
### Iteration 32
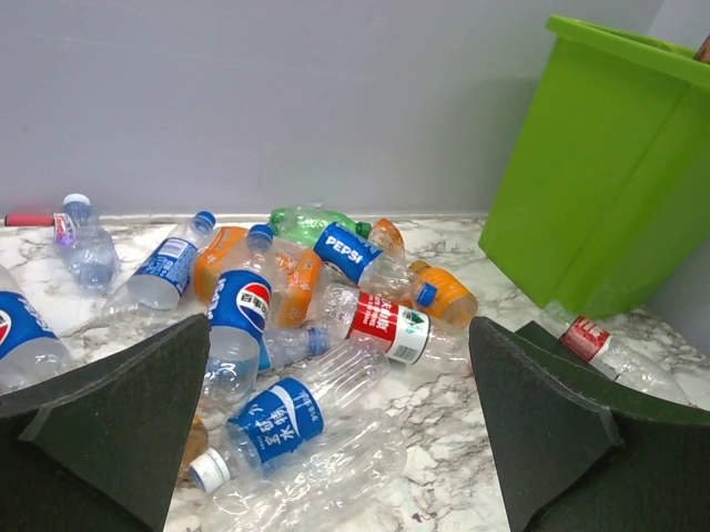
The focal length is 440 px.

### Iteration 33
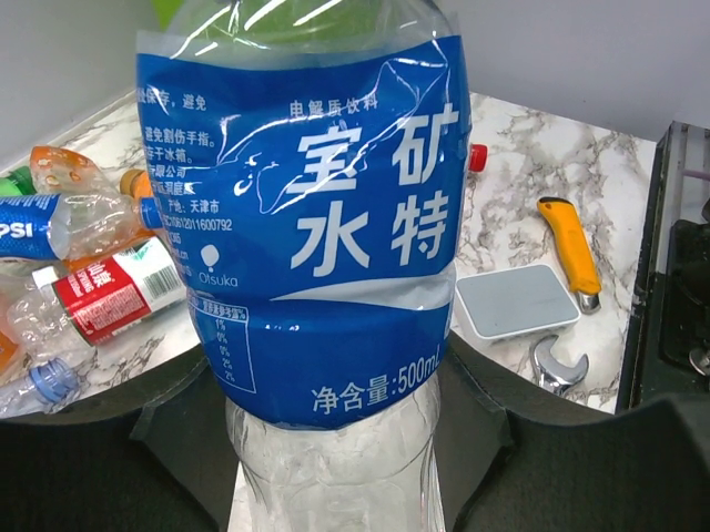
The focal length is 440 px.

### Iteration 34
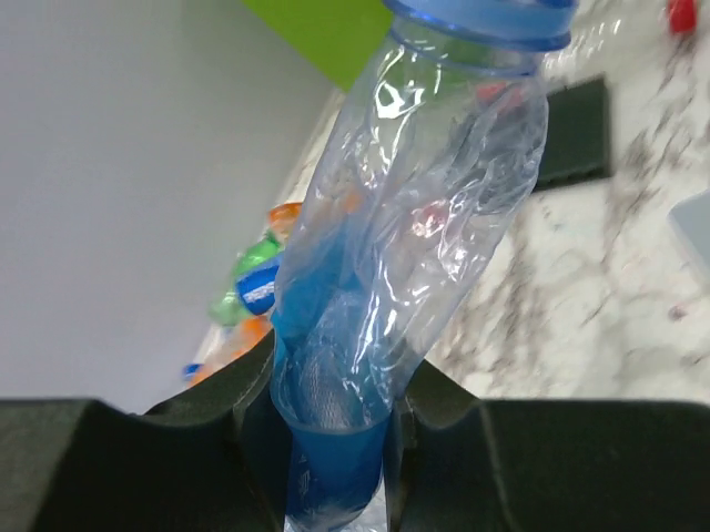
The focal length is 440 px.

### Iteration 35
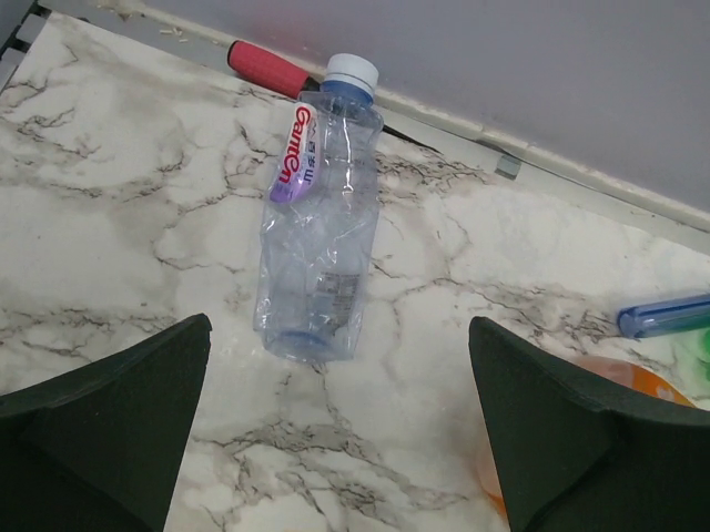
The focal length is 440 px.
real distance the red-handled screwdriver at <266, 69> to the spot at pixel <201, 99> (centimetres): 4.8
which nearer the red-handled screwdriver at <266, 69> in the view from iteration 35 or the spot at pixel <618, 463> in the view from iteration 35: spot at pixel <618, 463> in the view from iteration 35
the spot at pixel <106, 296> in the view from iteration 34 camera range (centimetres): 61.7
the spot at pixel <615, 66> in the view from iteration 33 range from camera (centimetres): 59.4
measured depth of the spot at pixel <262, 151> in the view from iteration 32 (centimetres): 68.0
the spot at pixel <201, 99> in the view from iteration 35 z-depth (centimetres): 28.5
